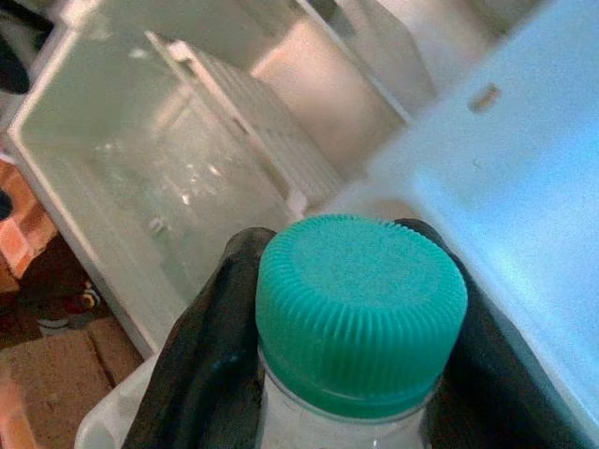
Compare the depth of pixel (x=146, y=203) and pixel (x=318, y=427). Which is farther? pixel (x=146, y=203)
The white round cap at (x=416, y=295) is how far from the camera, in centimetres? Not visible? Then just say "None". None
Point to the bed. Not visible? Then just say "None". None
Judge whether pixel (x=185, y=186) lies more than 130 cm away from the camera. No
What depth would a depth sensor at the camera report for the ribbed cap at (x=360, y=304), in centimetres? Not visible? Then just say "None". 5.6
